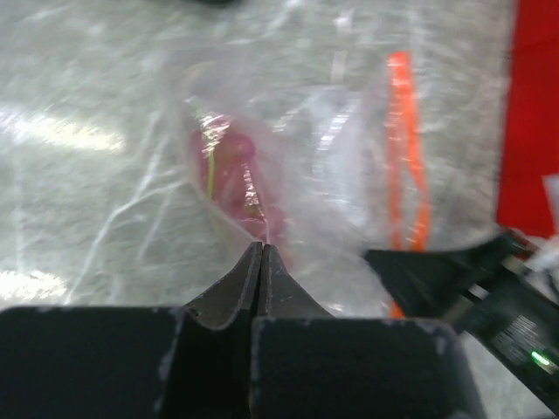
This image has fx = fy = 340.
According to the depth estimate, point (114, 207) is 240 mm from the camera.
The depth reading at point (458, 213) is 387 mm.
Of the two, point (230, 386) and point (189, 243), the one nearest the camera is point (230, 386).
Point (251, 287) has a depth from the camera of 95 mm.
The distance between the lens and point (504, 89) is 404 mm.
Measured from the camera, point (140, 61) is 240 mm away.
